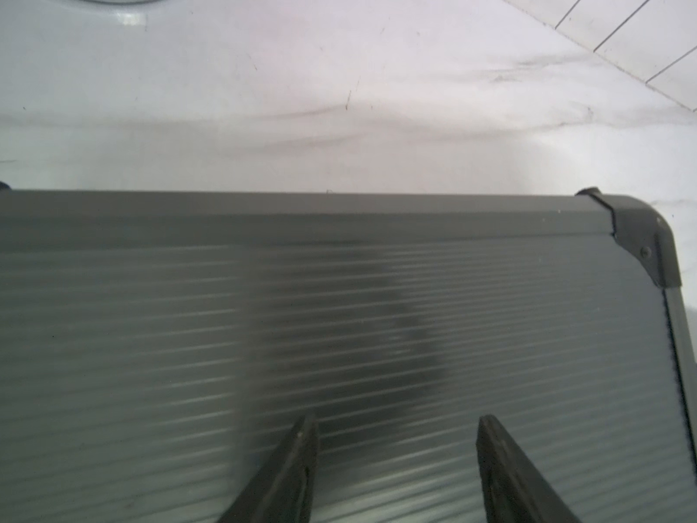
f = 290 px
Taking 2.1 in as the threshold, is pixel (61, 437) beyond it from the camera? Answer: yep
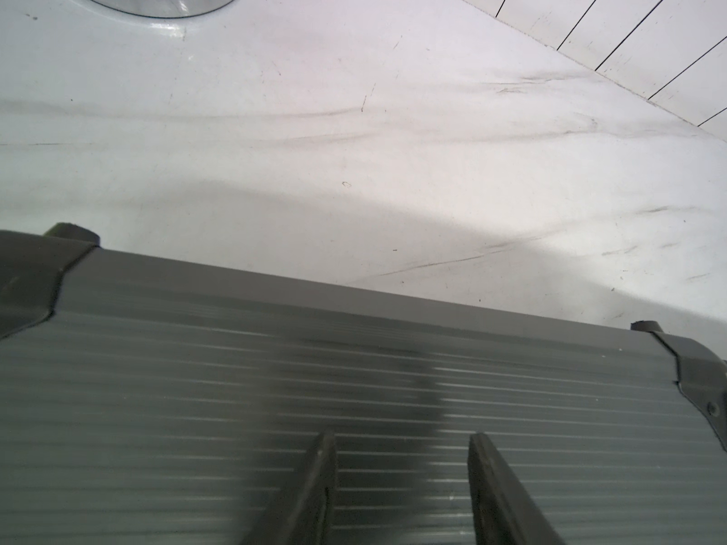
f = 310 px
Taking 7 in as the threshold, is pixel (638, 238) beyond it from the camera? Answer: yep
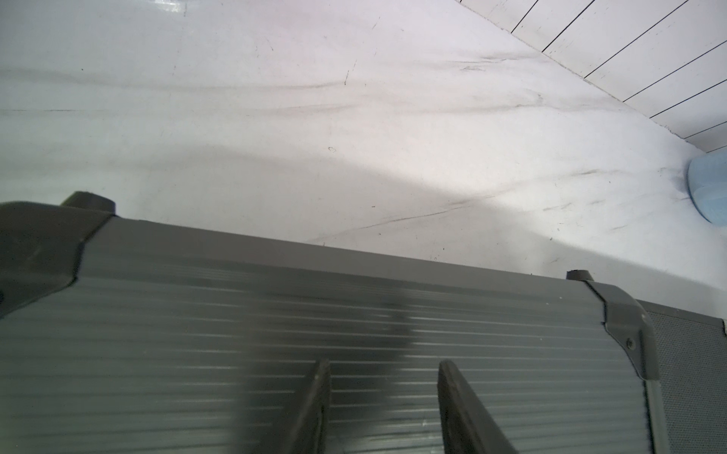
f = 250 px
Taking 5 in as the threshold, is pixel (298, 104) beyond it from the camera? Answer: yep
